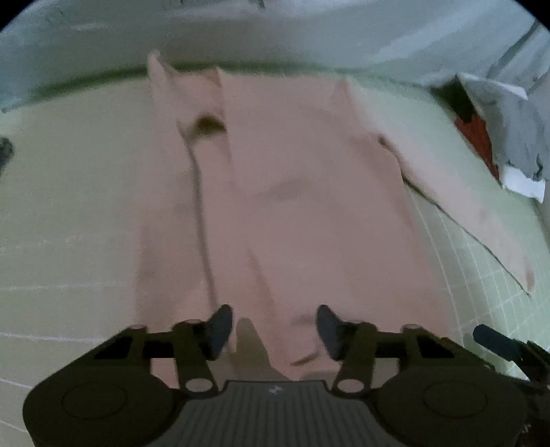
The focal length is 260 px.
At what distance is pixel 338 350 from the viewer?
92 millimetres

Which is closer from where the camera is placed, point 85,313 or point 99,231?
point 85,313

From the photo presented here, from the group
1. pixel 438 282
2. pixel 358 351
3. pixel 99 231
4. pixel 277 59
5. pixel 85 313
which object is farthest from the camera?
pixel 277 59

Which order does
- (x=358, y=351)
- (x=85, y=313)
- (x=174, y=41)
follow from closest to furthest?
1. (x=358, y=351)
2. (x=85, y=313)
3. (x=174, y=41)

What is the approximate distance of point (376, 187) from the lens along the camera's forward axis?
270 millimetres

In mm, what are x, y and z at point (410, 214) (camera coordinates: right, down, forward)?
(150, -36, 259)

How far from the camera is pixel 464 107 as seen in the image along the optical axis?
45.4cm

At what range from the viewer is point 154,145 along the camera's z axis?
23.9 cm

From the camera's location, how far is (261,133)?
264 mm

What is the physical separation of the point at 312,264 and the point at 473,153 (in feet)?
1.586

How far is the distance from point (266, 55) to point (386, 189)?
29.2 cm

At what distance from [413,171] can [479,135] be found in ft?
1.073

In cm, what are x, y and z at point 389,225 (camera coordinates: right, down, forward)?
(11.6, -2.1, 24.6)

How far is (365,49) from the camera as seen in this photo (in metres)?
0.336

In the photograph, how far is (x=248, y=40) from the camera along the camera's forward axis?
28.9cm

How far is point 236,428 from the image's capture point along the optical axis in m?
0.044

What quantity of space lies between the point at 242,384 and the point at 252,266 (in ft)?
0.454

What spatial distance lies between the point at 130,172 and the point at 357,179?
24.3 centimetres

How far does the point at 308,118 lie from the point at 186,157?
0.167 metres

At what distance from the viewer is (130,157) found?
229 millimetres

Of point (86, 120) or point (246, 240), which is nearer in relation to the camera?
point (246, 240)

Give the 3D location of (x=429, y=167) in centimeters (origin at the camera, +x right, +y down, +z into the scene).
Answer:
(22.8, -11.8, 32.0)

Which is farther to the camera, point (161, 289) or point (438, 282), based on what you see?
point (438, 282)
